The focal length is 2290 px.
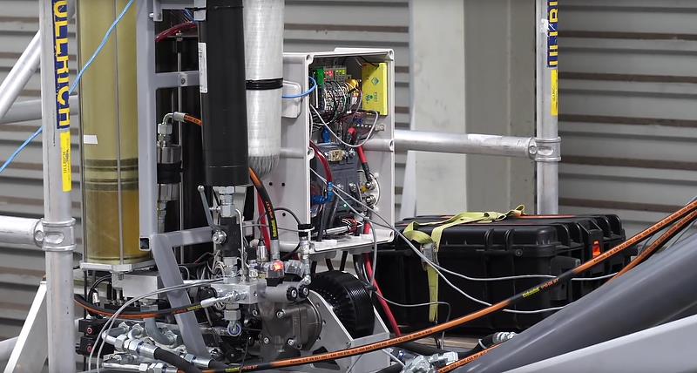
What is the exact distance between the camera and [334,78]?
30.2ft

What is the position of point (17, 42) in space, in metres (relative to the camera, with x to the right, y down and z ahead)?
(-2.56, -1.12, 17.76)

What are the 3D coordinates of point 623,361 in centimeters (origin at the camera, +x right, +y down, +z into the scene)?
(75, 48, 629)

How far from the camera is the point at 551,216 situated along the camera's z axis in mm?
10098

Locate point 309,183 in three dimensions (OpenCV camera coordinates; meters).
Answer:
(-0.15, -0.01, 8.67)

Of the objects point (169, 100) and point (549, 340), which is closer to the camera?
point (549, 340)

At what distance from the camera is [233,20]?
7759mm

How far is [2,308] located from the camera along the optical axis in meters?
17.9

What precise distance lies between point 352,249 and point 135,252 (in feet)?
3.77

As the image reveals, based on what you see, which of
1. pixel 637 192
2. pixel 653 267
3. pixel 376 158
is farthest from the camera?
pixel 637 192

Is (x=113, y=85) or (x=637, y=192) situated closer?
(x=113, y=85)

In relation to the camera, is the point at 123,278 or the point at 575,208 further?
the point at 575,208

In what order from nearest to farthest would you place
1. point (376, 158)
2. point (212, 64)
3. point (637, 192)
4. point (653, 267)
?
1. point (653, 267)
2. point (212, 64)
3. point (376, 158)
4. point (637, 192)

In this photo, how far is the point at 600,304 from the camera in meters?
6.64

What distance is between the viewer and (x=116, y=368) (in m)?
8.33

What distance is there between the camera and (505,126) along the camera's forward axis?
1441 centimetres

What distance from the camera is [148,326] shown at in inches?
333

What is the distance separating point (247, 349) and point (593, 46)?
6273 mm

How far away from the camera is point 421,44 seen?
14406mm

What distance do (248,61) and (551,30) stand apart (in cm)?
263

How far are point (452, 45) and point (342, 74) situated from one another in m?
5.00

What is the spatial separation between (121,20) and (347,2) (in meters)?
7.16

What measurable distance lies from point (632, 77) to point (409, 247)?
4880 mm
